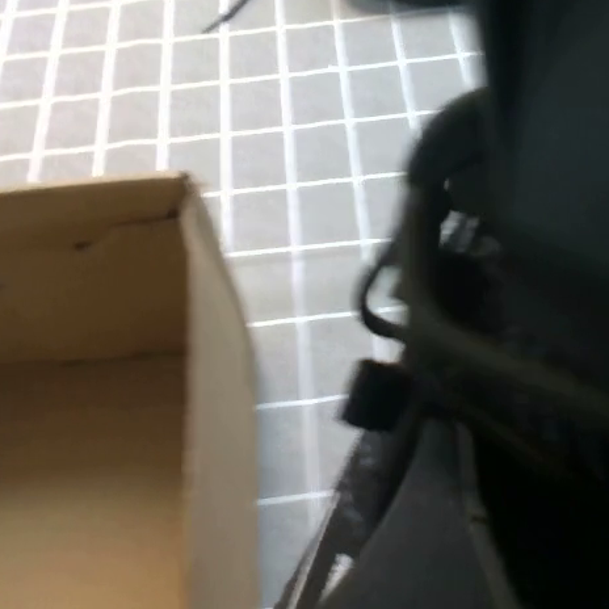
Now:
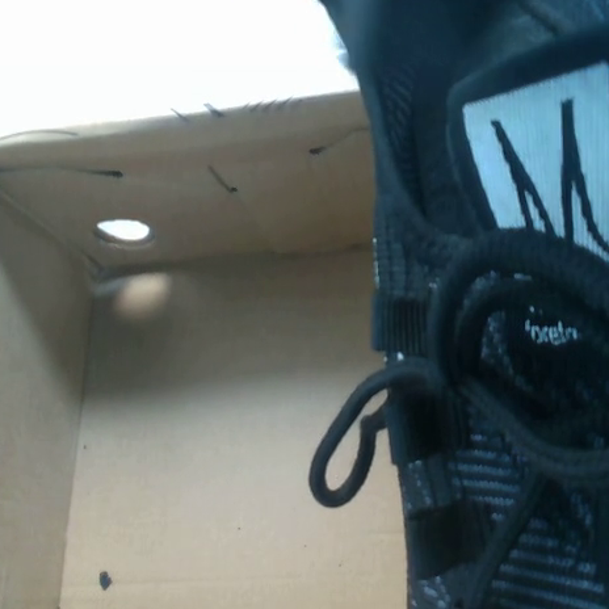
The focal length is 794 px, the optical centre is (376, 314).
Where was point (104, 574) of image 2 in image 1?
out of view
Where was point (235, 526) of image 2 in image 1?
out of view
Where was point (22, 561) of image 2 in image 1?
out of view
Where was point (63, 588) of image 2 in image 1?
out of view
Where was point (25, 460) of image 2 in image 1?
out of view
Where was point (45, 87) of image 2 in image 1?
out of view
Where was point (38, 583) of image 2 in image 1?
out of view
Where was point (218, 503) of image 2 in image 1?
out of view
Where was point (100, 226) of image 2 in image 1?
out of view
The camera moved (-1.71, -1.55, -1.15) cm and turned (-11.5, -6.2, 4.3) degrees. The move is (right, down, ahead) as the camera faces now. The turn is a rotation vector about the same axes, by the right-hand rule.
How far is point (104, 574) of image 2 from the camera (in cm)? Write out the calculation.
In image 1: out of view, so can't triangulate
Depth ≈ 37.1 cm
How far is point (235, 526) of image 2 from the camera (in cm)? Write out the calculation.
In image 1: out of view, so can't triangulate
Depth ≈ 37.0 cm
